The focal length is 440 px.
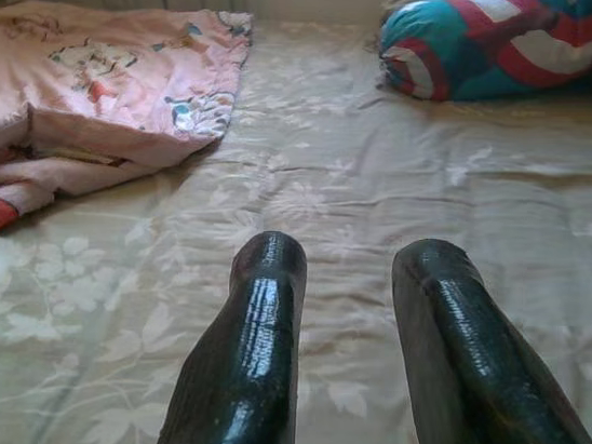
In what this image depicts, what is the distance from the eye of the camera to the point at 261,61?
1031mm

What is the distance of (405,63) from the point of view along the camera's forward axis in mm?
837

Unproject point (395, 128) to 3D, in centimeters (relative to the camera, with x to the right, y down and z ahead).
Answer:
(17.9, -16.9, 77.9)

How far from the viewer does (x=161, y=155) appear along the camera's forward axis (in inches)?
24.43

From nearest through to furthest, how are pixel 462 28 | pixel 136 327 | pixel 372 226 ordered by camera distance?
pixel 136 327 → pixel 372 226 → pixel 462 28

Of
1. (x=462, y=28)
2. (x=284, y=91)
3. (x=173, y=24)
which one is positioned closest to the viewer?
(x=462, y=28)

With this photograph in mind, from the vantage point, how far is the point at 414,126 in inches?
30.84

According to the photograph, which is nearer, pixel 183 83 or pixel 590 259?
pixel 590 259

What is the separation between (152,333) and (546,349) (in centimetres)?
37.7

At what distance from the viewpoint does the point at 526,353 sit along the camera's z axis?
2.40 inches

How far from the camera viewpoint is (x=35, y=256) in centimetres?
49.0

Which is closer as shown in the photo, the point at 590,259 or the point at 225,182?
the point at 590,259

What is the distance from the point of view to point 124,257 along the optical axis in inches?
19.54

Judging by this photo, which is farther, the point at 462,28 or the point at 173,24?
the point at 173,24

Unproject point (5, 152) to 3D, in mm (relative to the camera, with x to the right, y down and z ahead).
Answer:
(-358, -85, 552)

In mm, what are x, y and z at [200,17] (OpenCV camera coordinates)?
(-244, -522, 1132)

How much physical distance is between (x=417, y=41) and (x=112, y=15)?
0.824 metres

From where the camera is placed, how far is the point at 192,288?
46.1 cm

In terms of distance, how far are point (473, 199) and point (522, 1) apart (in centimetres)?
46.6

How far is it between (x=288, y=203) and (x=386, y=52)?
0.462 metres

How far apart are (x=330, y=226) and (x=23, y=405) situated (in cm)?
36.0

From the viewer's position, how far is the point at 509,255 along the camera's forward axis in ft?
1.691

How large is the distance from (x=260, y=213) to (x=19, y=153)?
0.313m
